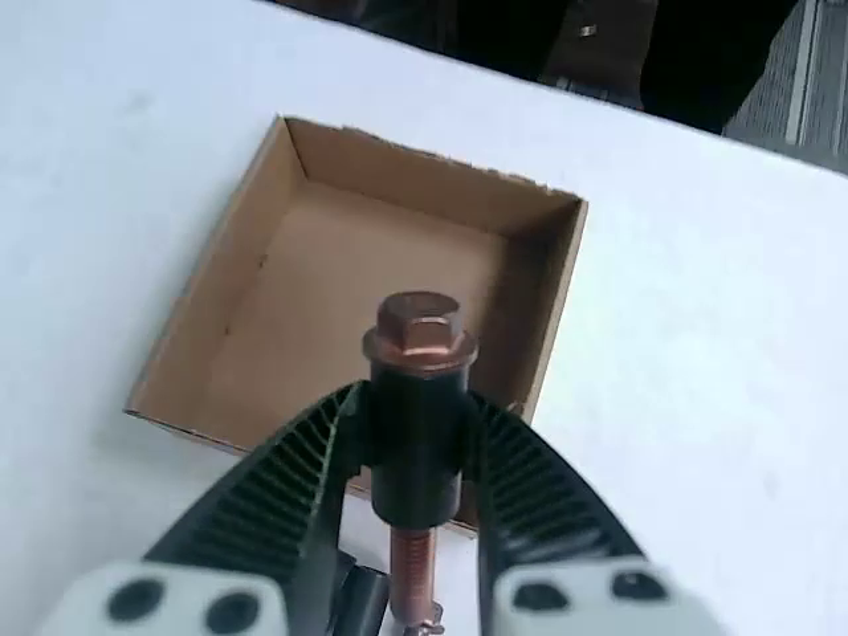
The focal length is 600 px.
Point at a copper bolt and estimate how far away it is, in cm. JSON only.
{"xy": [414, 546], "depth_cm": 14.2}
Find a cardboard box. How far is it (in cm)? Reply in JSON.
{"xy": [342, 217], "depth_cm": 32.0}
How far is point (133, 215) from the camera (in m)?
0.32
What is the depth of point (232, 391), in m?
0.28
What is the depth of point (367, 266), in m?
0.31
